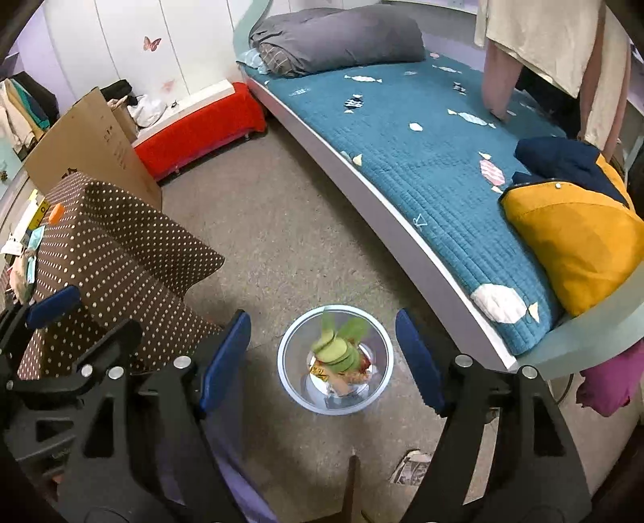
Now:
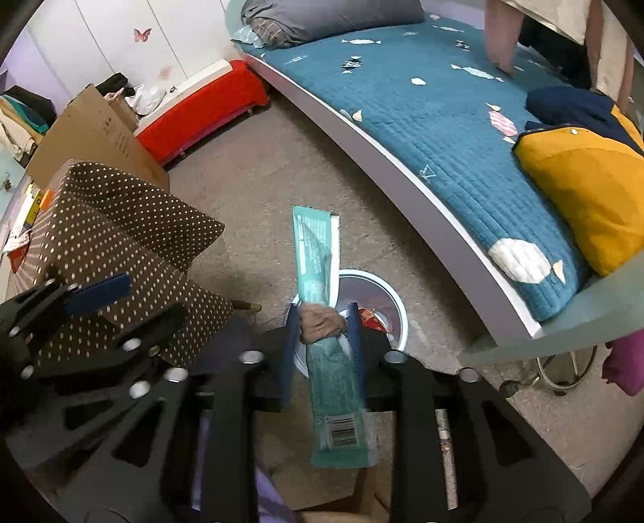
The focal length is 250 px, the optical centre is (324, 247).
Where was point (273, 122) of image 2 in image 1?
[269, 149]
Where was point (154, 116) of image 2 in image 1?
[154, 129]
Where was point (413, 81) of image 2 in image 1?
[411, 126]
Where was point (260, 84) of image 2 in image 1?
[260, 110]
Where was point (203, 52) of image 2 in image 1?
[207, 70]
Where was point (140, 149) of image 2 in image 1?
[137, 161]
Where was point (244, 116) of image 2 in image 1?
[241, 140]
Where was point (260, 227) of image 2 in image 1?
[251, 255]
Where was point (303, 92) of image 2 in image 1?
[305, 128]
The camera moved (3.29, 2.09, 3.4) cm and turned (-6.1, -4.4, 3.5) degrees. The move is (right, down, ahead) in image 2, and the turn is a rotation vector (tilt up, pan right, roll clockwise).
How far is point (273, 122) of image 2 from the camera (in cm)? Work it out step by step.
In image 1: (269, 149)
Lens distortion: too large to triangulate
Depth ~ 126.4 cm
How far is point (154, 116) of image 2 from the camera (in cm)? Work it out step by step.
In image 1: (154, 129)
Lens distortion: too large to triangulate
Depth ~ 101.7 cm
